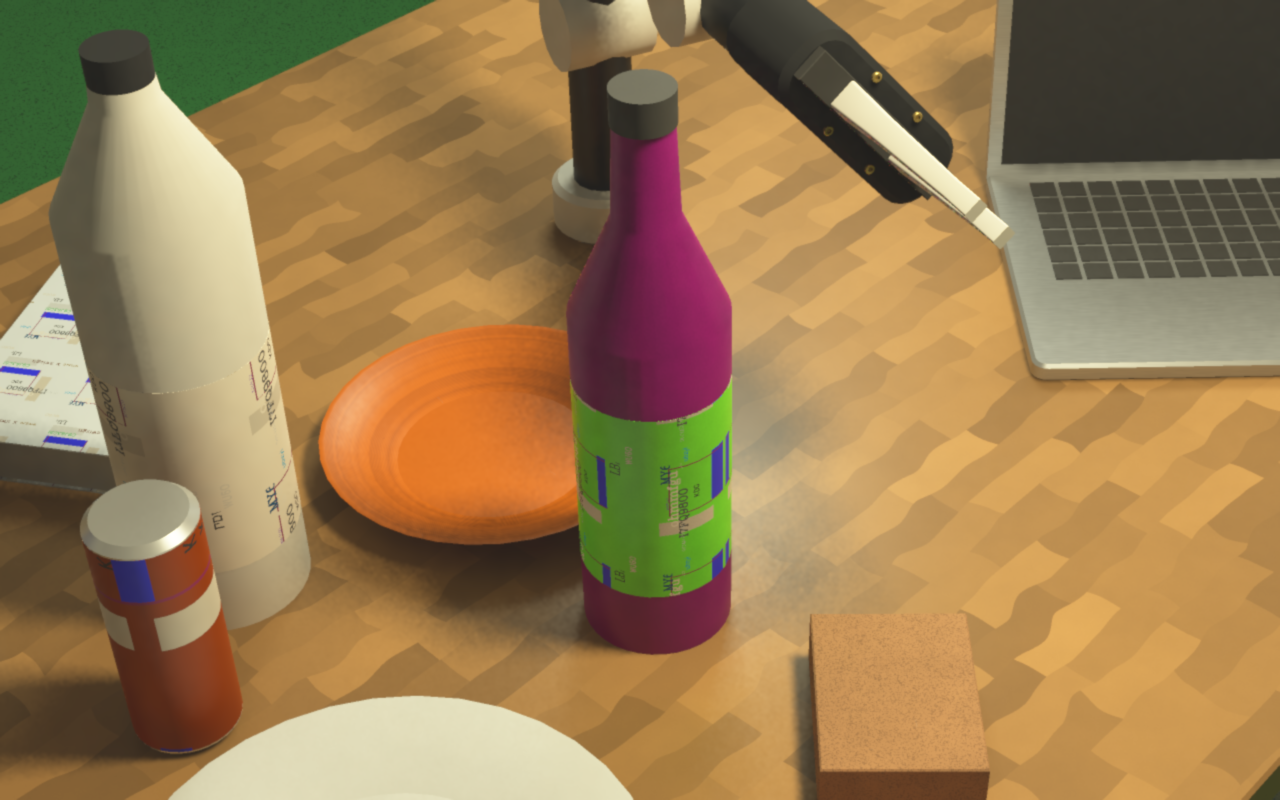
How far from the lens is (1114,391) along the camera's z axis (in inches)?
44.77

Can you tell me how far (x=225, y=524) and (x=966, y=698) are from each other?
36.7cm

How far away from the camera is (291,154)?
1371 millimetres

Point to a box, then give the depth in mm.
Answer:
(896,708), 907 mm

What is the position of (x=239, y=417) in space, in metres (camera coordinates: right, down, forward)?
(-0.191, 0.008, 0.932)

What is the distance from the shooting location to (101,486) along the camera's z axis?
1.089 m

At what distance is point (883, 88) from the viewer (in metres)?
0.896

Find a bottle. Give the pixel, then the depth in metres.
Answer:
[178,323], 0.885 metres

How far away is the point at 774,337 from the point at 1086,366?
186 mm

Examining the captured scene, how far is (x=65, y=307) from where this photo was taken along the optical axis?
1.181m

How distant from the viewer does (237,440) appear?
0.938 m

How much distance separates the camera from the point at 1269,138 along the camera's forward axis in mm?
1286

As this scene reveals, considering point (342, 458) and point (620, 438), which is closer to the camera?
point (620, 438)

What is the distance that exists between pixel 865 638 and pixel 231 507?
31.5cm

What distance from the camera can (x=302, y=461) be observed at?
1107mm

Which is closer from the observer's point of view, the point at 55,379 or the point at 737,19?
the point at 737,19

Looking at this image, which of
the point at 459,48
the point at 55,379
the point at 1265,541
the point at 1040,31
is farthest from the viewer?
the point at 459,48

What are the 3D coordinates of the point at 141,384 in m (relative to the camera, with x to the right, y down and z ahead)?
(-0.230, -0.007, 0.904)

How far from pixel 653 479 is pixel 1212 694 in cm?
29.4
